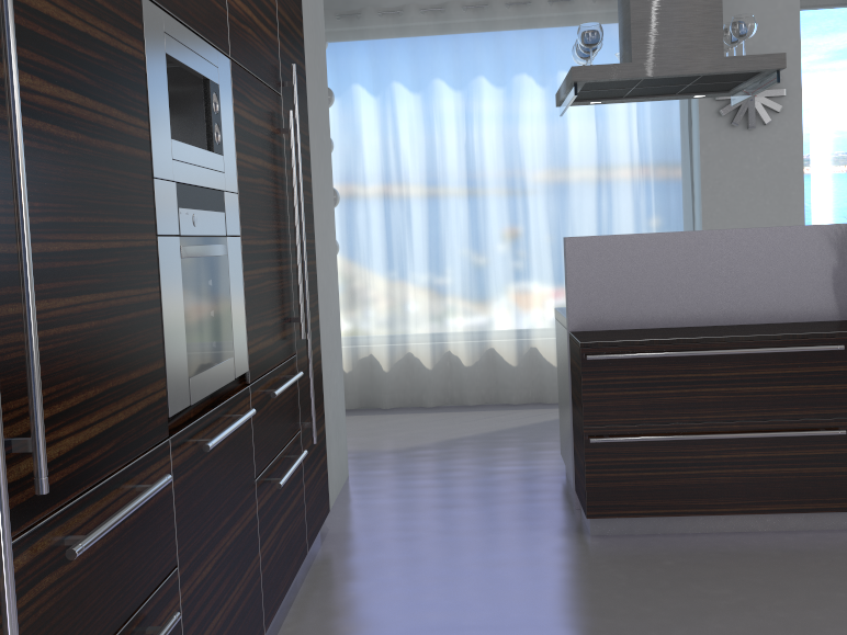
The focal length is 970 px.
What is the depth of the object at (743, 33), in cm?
470.0
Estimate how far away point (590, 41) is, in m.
4.657
